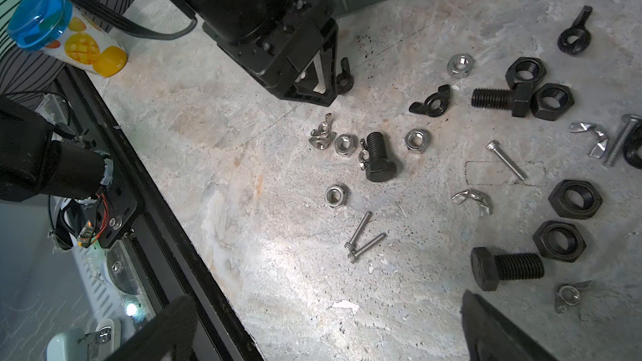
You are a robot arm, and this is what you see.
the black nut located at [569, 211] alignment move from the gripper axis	Right by 16.9 centimetres and down by 2.5 centimetres.
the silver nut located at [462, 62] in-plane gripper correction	Right by 13.0 centimetres and up by 5.0 centimetres.
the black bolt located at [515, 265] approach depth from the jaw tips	7.2 centimetres.
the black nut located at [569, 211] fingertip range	19.2 centimetres.
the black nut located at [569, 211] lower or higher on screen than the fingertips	Higher.
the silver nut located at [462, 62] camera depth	25.0 centimetres.
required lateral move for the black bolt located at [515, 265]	Right.
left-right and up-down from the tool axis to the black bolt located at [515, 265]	Right by 13.2 centimetres and down by 5.6 centimetres.
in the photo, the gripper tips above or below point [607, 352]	Above.
